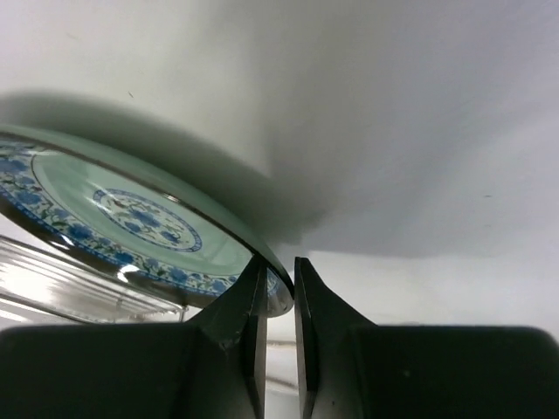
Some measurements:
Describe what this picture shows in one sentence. A black gripper is at the rim of a pale green plate with a blue floral pattern, which is tilted above a white surface beside some metal wires.
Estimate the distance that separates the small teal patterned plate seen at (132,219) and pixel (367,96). 10 cm
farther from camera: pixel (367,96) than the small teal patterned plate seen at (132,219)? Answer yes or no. No
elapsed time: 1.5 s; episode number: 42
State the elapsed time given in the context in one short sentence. The elapsed time is 1.5 s.
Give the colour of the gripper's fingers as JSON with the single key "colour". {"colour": "black"}
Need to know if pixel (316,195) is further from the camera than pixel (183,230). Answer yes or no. No
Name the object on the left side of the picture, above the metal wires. A patterned plate
